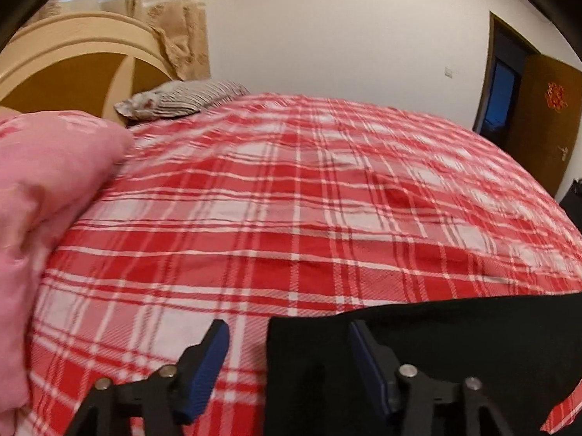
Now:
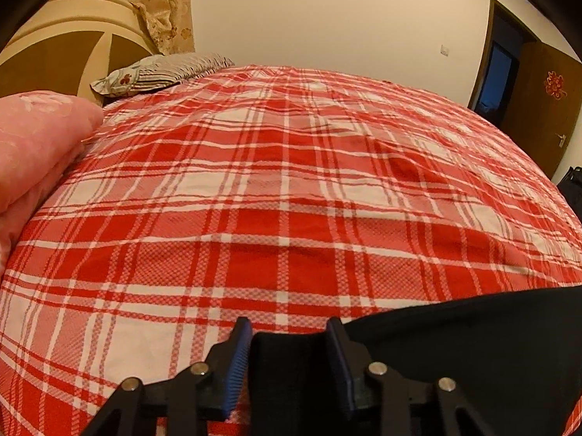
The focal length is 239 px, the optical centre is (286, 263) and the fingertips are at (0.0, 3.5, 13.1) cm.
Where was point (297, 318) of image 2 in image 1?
[304, 311]
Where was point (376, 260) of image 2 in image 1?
[365, 271]
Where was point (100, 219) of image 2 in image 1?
[143, 233]
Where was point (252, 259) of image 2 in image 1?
[271, 269]
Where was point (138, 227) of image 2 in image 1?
[179, 242]
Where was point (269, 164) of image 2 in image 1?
[283, 195]
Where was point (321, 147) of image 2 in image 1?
[327, 181]
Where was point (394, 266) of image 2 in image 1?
[380, 276]
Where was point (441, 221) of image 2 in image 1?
[424, 241]
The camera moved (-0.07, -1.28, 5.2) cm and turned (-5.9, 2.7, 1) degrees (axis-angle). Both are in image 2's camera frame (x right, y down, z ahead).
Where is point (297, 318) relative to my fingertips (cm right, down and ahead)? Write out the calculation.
Same point in image 1: (304, 311)
Lens distortion: small
Corrected for the turn = (304, 311) rotated by (5.9, -2.7, -1) degrees = (293, 286)
Disparity in y = 286 - 318 = -32 px
Pixels from centre = 286 - 263 = 23 px
Depth = (focal length · move down - pixels from centre · move ahead) / disparity = (239 · (-1.28) - 23 · 5.2) / (-32) = (-305.92 - 119.6) / (-32) = -425.52 / (-32) = 13.3 cm
Right of the camera = (x - centre x) · depth / focal length = (297 - 286) · 13.3 / 239 = 0.6 cm
Down from the camera = (y - centre y) · depth / focal length = (318 - 263) · 13.3 / 239 = 3.1 cm
Offset = (right, down, depth) - fingertips = (0.6, 3.1, 13.3) - (0.0, 3.5, 13.1) = (0.6, -0.4, 0.2) cm
Between the fingers? yes
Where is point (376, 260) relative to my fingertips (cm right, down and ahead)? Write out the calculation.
Same point in image 1: (365, 271)
Lens distortion: small
Corrected for the turn = (365, 271) rotated by (5.9, -2.7, -1) degrees = (353, 245)
Disparity in x = 353 - 376 = -23 px
Pixels from centre = 353 - 286 = 67 px
Depth = (focal length · move right - pixels from centre · move ahead) / disparity = (239 · (-0.07) - 67 · 5.2) / (-23) = (-16.73 - 348.4) / (-23) = -365.13 / (-23) = 15.9 cm
Right of the camera ≈ 6.3 cm
Down from the camera ≈ -0.2 cm
Offset = (right, down, depth) - fingertips = (6.3, -0.2, 15.9) - (0.0, 3.5, 13.1) = (6.3, -3.7, 2.8) cm
Between the fingers? no
